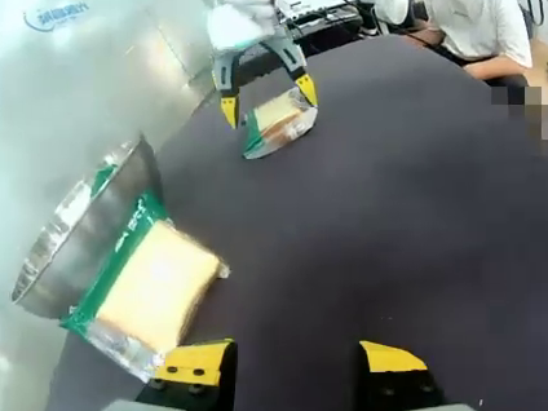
- Which is closest to the camera between the point at (310, 284) and the point at (206, 206)?
= point at (310, 284)
- Estimate the true distance between the point at (347, 191) and the point at (105, 314). (Unit: cm) Roughly is fine.
= 23
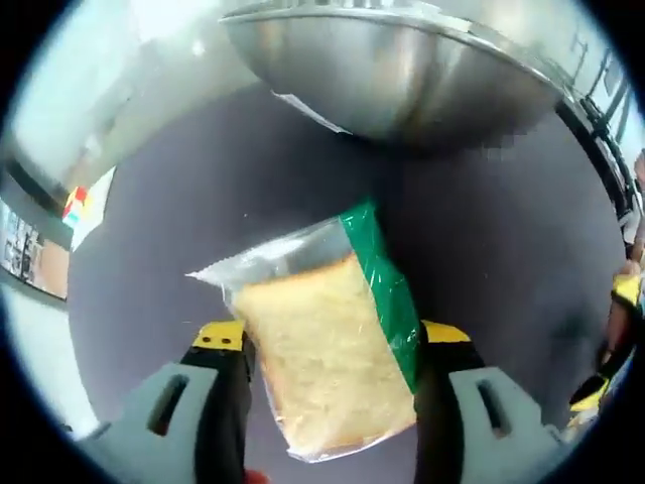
- Which is closest to the camera between the point at (484, 341) and the point at (308, 119)?
= point at (484, 341)
- Estimate the true distance between the point at (484, 341) and the point at (308, 119). (Unit: cm) Roughly is fine.
= 25
